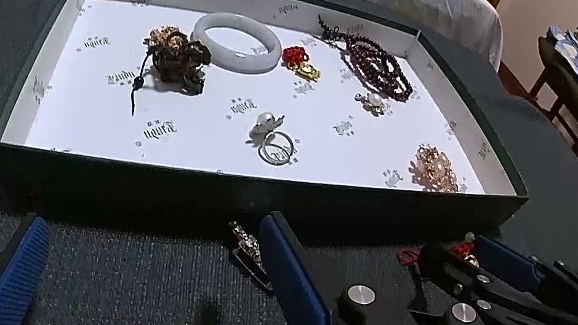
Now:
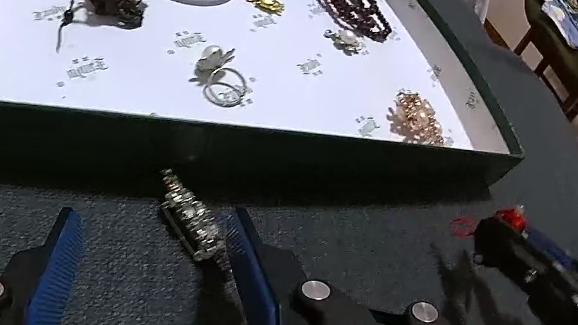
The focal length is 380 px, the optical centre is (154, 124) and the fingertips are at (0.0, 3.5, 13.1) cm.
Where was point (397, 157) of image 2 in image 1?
[419, 204]
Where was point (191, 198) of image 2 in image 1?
[254, 243]
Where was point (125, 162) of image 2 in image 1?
[196, 211]
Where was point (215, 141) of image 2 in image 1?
[270, 194]
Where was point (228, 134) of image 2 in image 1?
[280, 188]
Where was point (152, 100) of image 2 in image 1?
[216, 158]
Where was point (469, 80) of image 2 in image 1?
[481, 132]
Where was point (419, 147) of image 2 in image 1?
[437, 194]
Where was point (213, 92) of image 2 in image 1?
[266, 152]
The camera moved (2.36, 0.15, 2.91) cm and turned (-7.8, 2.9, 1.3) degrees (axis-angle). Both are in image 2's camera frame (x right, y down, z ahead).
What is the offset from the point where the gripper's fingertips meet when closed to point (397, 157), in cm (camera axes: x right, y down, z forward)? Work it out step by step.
In image 1: (419, 204)
Lens distortion: too large to triangulate
Estimated depth ~ 13.5 cm
Right of the camera ~ 10.1 cm
Down from the camera ~ 1.4 cm
Offset = (right, down, depth) - fingertips = (10.1, 1.4, 13.5) - (0.0, 3.5, 13.1) = (10.1, -2.1, 0.4) cm
Between the fingers? no
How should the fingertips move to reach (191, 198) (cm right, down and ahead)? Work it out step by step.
In image 1: (254, 243)
Lens distortion: too large to triangulate
Estimated depth ~ 13.4 cm
Right of the camera = (x - centre x) * depth / focal length = (191 - 154) * 13.4 / 380 = 1.3 cm
Down from the camera = (y - centre y) * depth / focal length = (198 - 124) * 13.4 / 380 = 2.6 cm
Offset = (right, down, depth) - fingertips = (1.3, 2.6, 13.4) - (0.0, 3.5, 13.1) = (1.3, -0.9, 0.3) cm
Between the fingers? maybe
